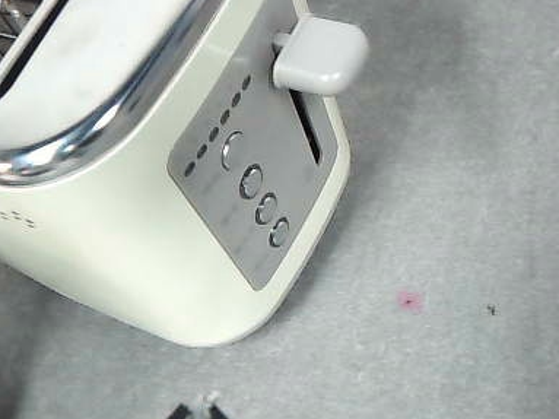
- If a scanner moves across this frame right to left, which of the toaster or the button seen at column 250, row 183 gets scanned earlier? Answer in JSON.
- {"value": "the button"}
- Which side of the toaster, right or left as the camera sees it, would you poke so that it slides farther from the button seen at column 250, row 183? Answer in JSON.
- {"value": "right"}
